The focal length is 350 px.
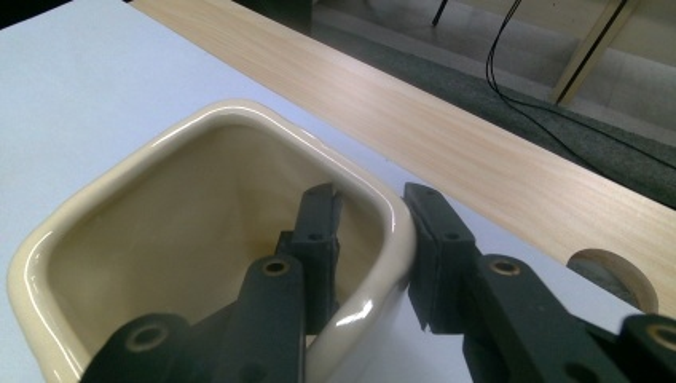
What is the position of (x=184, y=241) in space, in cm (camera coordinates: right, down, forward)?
(-5.2, 1.7, 11.8)

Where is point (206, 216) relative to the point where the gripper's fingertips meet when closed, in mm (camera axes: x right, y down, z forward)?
(-55, 2, 9)

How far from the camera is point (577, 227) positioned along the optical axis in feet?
0.762

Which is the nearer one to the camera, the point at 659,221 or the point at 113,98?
the point at 659,221

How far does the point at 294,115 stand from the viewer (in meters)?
0.268

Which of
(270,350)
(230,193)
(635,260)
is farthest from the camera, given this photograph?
(635,260)

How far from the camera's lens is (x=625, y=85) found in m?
1.317

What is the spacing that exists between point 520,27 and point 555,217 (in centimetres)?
166.3

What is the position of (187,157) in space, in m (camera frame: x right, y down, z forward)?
(-0.041, -0.009, 0.094)

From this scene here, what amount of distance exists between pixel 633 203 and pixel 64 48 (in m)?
0.495

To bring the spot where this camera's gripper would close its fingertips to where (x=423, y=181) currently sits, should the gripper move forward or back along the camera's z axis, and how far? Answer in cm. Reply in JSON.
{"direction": "forward", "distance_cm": 11.9}

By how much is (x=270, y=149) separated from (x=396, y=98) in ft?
0.768

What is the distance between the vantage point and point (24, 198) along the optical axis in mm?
225

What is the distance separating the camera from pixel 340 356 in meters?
0.063

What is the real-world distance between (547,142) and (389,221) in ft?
4.292

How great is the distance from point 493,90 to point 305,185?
4.593 ft

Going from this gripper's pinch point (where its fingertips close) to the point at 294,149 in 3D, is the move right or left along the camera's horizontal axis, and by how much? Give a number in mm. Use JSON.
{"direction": "left", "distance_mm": 21}

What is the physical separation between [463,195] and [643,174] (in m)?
1.226

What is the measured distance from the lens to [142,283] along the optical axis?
103mm

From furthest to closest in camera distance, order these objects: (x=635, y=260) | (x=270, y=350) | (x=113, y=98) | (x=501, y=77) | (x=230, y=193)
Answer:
(x=501, y=77), (x=113, y=98), (x=635, y=260), (x=230, y=193), (x=270, y=350)

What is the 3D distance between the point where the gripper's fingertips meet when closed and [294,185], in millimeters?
25

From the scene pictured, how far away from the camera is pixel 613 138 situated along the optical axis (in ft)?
3.860

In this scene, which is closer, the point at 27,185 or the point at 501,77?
the point at 27,185

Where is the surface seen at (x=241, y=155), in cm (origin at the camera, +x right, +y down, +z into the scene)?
(-3.0, -1.1, 10.8)

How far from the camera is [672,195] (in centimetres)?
105.6

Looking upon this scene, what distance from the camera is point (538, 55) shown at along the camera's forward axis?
1.437 m

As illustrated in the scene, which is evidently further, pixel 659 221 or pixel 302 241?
pixel 659 221
